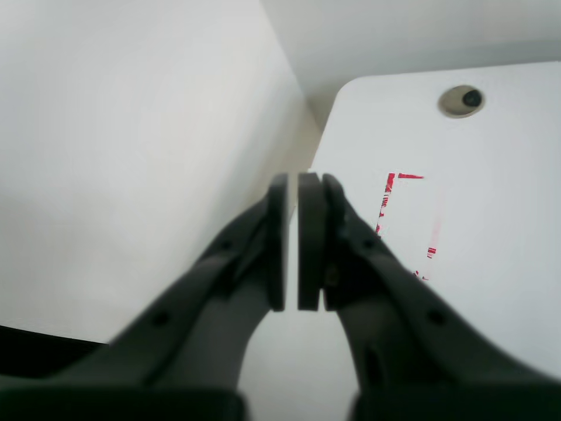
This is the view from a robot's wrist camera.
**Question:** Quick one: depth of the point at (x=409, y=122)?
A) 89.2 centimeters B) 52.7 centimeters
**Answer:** B

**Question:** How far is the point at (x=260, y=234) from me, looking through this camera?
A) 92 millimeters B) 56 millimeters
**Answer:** A

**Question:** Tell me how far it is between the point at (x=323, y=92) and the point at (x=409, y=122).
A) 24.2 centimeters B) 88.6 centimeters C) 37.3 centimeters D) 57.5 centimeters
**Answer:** A

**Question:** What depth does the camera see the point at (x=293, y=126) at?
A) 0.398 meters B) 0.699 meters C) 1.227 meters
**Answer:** B

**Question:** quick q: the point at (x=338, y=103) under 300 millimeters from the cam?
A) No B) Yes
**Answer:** A

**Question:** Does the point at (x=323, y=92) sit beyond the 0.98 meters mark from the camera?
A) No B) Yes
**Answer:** A

